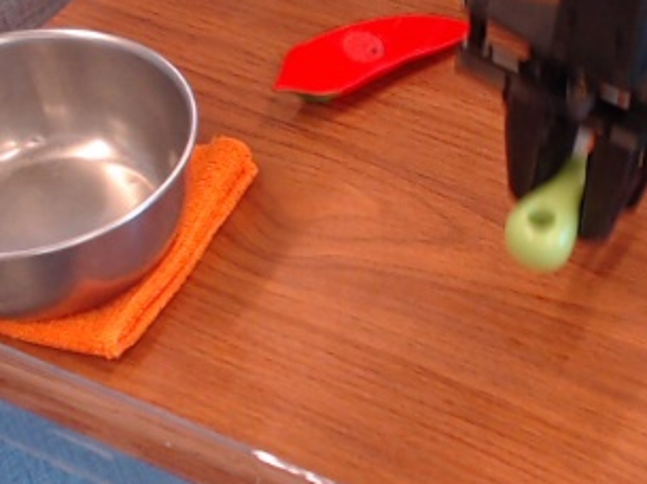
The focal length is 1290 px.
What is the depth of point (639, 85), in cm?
38.4
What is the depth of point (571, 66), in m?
0.39
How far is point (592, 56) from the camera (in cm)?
38.4
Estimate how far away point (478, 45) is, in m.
0.42
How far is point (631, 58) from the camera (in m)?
0.38
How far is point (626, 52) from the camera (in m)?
0.38
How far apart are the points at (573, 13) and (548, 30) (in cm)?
2.2
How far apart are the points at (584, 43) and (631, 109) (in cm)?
3.3
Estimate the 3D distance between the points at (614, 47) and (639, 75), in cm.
1.4
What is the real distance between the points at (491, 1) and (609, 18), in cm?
5.0
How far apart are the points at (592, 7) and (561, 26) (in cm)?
1.4
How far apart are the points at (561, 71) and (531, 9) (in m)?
0.02
